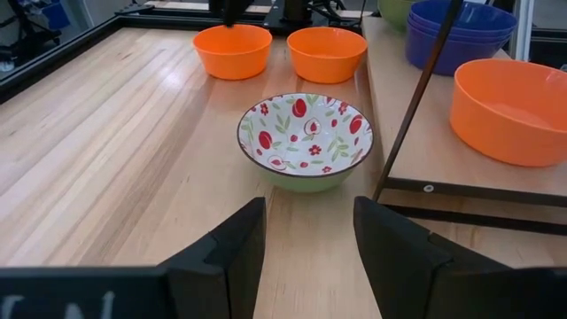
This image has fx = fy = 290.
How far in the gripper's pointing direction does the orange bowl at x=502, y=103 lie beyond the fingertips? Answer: 196 mm.
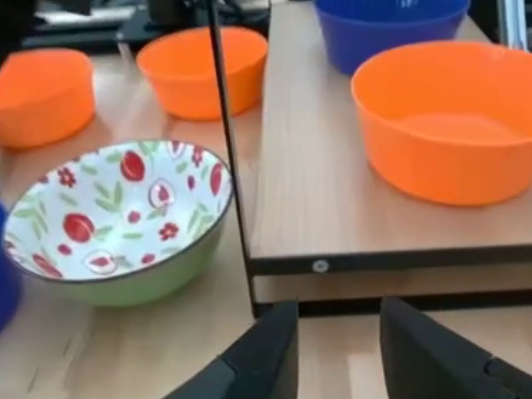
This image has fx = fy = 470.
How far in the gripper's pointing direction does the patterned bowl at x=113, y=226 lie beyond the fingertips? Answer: 181 mm.
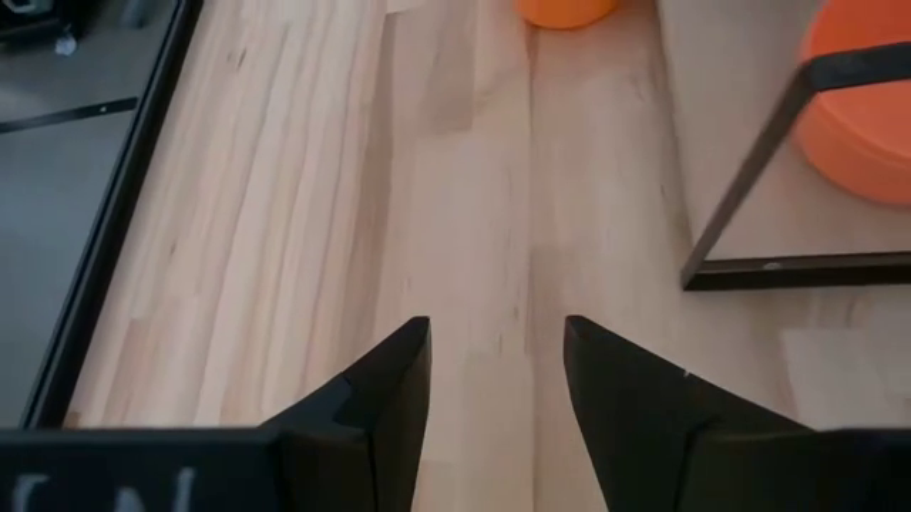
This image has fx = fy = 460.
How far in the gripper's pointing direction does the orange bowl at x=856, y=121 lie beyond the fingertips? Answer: 100 mm.
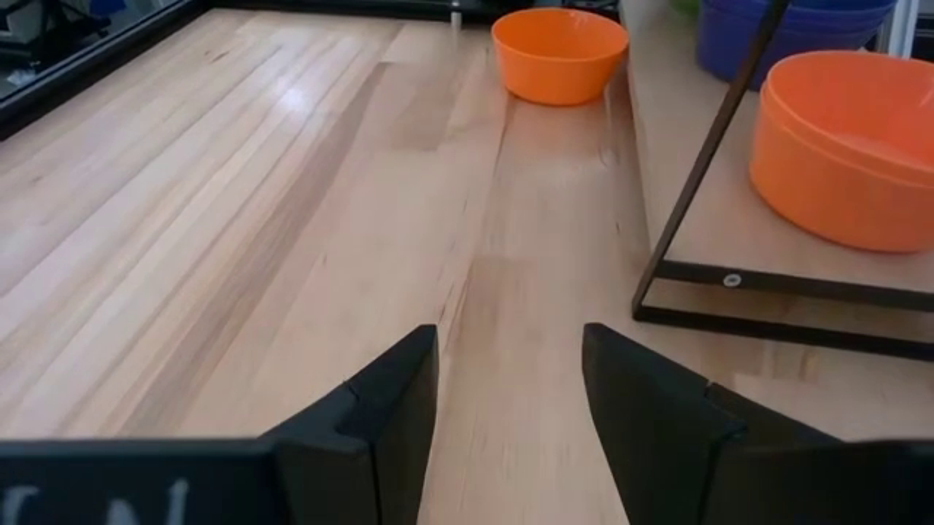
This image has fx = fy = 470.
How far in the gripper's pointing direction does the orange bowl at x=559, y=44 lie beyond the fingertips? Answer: 403 mm.
